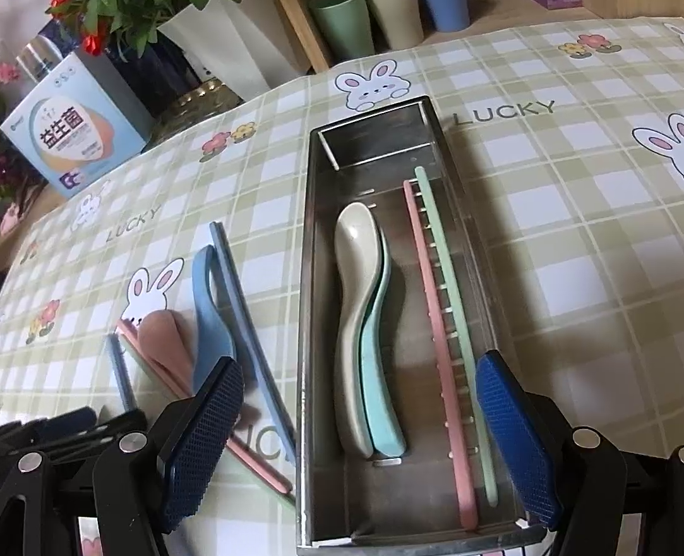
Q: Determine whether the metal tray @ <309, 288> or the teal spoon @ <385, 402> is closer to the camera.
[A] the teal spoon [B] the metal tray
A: [A] the teal spoon
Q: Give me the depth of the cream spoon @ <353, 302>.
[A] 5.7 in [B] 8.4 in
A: [B] 8.4 in
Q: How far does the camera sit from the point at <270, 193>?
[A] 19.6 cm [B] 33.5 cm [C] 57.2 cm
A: [B] 33.5 cm
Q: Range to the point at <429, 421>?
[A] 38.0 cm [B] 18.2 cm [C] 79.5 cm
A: [B] 18.2 cm
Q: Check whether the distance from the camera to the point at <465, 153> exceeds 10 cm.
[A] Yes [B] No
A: [A] Yes
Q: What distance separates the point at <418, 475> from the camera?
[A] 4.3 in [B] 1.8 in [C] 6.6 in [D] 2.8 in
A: [C] 6.6 in
